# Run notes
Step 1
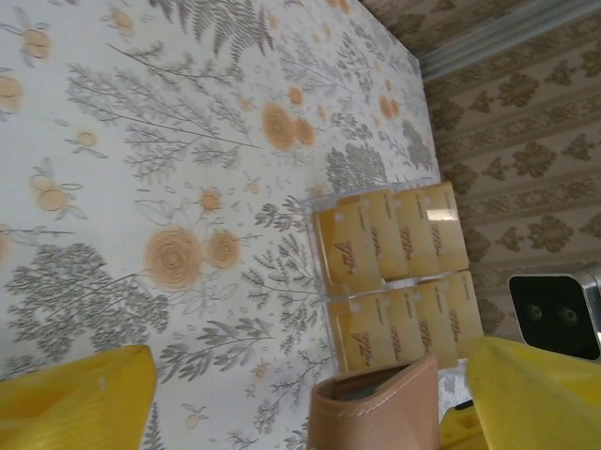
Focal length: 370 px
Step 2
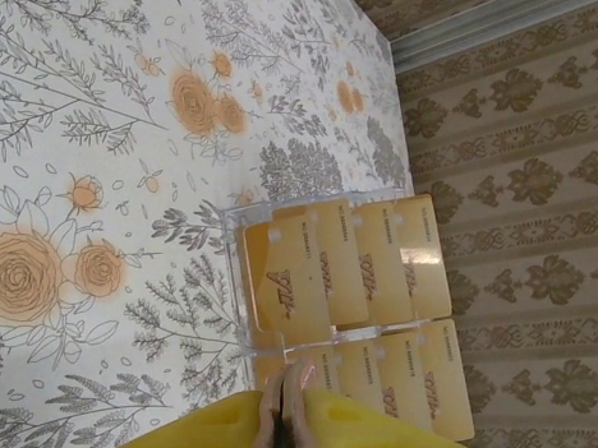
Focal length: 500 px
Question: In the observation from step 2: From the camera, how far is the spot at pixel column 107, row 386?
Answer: 23.6 cm

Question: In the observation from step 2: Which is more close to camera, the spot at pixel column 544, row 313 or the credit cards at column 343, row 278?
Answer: the credit cards at column 343, row 278

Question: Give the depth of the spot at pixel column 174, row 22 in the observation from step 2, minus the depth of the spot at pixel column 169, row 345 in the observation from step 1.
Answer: 10.9 cm

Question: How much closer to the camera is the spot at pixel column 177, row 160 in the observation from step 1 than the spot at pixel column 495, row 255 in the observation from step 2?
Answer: 46.1 cm

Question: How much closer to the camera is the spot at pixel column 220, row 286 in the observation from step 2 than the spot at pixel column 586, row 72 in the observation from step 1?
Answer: 30.2 cm

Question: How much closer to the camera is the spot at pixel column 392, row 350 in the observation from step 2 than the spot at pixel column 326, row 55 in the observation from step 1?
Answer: 11.1 cm

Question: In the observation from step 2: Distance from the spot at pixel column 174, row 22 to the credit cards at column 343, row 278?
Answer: 21.0 cm

